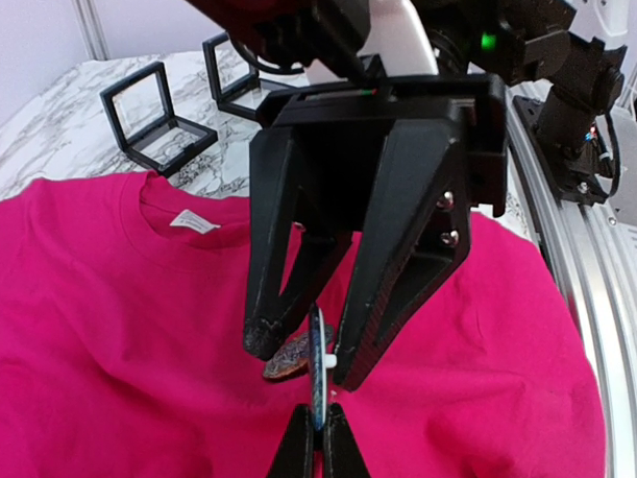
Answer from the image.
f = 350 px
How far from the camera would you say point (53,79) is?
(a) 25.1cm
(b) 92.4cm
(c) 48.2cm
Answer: (c)
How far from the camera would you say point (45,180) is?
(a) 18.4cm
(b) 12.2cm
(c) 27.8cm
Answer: (c)
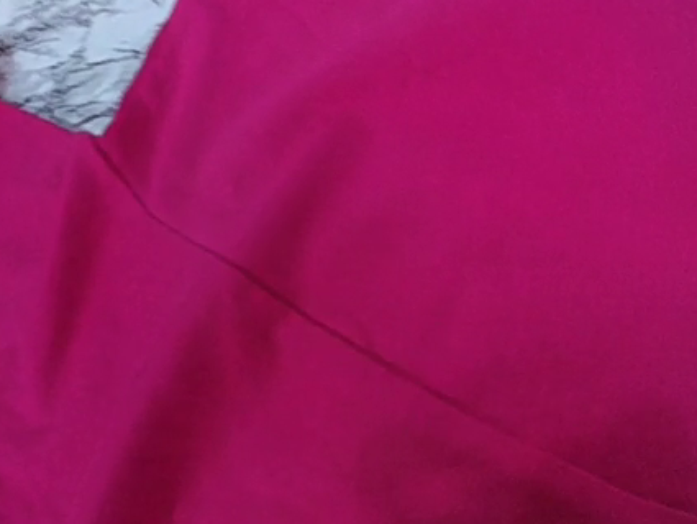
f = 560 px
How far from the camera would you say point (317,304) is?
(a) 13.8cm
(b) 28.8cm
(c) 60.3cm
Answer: (a)
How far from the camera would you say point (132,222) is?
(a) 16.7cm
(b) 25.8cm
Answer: (a)
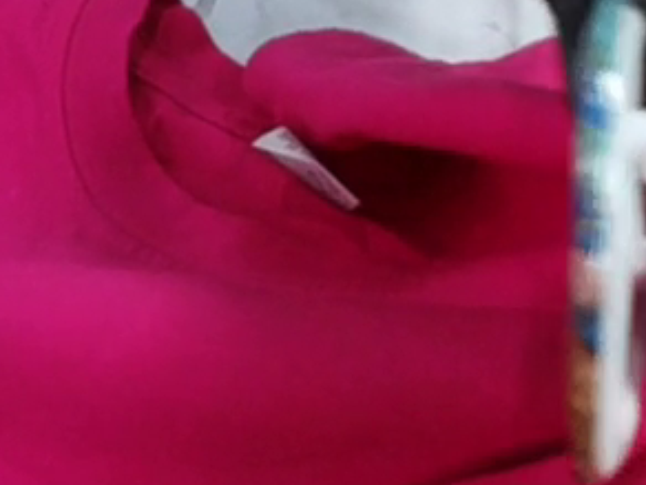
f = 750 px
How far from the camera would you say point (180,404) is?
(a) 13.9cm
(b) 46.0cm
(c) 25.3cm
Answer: (a)
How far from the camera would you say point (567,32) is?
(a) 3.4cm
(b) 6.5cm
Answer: (b)
